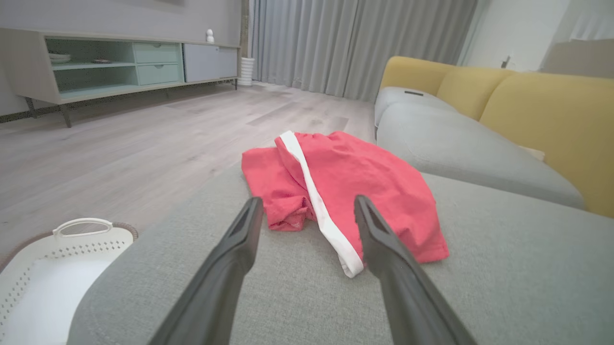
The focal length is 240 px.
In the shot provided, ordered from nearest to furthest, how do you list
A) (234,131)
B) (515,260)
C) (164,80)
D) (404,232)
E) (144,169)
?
(404,232)
(515,260)
(144,169)
(234,131)
(164,80)

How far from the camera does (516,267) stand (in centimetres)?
26.9

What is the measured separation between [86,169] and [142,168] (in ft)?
0.722

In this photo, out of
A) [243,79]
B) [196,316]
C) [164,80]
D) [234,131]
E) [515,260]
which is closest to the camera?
[196,316]

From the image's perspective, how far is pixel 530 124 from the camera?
1.031m

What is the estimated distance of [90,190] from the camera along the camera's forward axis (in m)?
0.877

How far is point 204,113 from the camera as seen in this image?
1.919 meters

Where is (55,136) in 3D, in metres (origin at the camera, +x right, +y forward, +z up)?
(-1.378, 1.208, 0.252)

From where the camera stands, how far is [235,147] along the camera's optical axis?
1415 mm

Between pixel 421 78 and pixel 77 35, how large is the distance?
2972 millimetres

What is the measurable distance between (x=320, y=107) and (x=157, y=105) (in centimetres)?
169.7

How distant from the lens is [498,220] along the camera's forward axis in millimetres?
352

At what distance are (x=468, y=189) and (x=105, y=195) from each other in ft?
3.806

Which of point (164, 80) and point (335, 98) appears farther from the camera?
point (335, 98)

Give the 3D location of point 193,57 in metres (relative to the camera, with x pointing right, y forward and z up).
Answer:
(-1.038, 2.098, 1.148)

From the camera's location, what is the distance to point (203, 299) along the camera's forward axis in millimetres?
60

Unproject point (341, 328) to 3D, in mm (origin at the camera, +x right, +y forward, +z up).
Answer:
(29, 200, -126)

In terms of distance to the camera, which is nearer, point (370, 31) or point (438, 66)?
point (438, 66)

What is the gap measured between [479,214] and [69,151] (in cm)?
163.2

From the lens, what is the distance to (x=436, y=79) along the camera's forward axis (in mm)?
2549

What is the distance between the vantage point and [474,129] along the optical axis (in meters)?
1.056

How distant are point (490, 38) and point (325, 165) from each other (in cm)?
310.6

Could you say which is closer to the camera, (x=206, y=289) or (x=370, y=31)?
(x=206, y=289)
